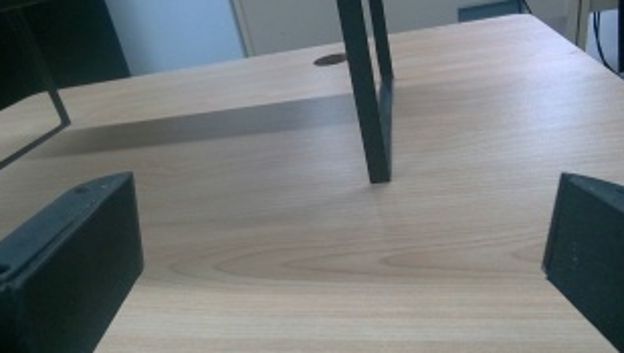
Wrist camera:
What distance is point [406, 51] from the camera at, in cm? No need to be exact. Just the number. 52
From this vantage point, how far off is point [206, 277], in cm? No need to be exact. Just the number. 21
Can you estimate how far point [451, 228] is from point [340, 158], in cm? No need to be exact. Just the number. 11
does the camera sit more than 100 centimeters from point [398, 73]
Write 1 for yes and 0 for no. 0
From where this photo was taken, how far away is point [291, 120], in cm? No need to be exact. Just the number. 39
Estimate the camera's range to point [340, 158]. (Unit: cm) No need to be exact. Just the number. 30
